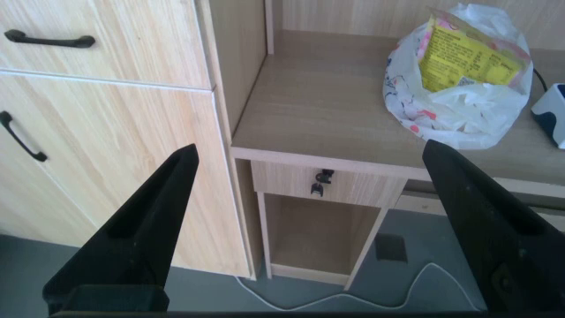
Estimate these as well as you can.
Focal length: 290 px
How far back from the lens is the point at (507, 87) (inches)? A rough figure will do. 16
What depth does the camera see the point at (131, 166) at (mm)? 565
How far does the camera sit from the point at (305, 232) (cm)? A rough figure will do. 96
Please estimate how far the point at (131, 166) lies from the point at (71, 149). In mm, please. 115
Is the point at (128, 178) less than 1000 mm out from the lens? yes
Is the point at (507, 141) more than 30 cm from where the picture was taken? yes
